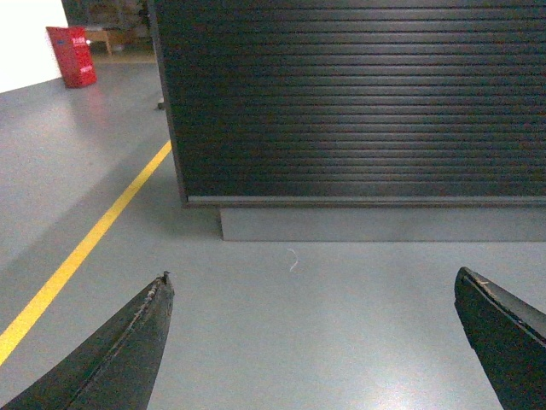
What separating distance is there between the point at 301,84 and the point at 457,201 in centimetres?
53.6

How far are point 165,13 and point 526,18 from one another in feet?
2.560

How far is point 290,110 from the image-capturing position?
84.6 cm

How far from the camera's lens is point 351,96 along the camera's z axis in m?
0.828

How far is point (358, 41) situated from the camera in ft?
2.525

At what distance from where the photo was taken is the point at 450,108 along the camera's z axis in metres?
0.837

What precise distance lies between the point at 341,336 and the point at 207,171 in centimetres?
53.9

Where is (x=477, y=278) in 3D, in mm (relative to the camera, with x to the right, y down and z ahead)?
(52, 17, 90)

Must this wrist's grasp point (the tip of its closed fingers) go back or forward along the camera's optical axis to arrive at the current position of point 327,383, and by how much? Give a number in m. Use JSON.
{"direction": "forward", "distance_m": 0.594}

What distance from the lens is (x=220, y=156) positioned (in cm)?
90.5

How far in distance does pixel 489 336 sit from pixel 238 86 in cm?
82.1

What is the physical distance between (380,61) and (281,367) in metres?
0.717

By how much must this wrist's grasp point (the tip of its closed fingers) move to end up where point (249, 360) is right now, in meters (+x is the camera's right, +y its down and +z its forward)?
(-0.077, 0.296, 0.641)

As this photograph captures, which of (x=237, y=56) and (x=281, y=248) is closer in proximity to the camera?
(x=237, y=56)

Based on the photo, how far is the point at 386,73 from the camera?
2.632 feet

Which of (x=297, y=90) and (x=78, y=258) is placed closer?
(x=297, y=90)

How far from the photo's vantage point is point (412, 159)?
0.900 meters

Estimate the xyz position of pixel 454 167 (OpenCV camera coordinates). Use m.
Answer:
(0.458, -0.119, 0.909)

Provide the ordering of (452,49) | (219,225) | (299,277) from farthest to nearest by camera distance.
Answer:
(219,225) > (299,277) > (452,49)

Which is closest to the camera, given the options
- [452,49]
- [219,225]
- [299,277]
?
[452,49]

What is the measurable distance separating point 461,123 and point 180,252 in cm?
86.0

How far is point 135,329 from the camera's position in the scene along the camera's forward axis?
0.079 meters

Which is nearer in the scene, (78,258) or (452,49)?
(452,49)

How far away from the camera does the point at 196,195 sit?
0.964 m

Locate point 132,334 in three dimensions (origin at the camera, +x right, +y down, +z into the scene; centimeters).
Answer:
(-3.4, 2.8, 7.8)

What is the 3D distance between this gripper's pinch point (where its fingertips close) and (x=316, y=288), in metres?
0.840

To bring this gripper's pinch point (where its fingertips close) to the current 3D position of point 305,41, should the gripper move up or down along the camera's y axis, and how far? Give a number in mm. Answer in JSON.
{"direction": "up", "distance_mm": 408}
